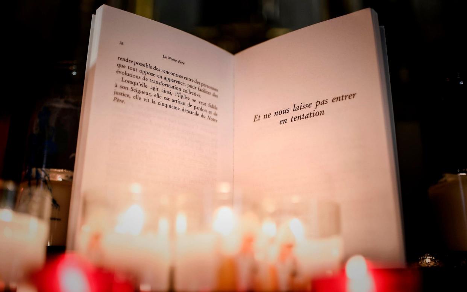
**Between the blurred foreground candle at (368, 278) and the book page at (322, 130), which is nearer the lens?**
blurred foreground candle

**Measure the width of the left book page at (151, 113) from the image. (Unit: mm) Digits only.**
110

**How wide is the book page at (322, 130), for grasping purposes (mm)? Digits only.**
117

**distance from camera to the candle at (129, 245) (mm)? Digits only.**
361

**The blurred foreground candle at (368, 278) — real length (mm)? Digits only.**
63

**How far is the left book page at (151, 113) from the candle at (129, 245) (mm)? Digits only.**
125

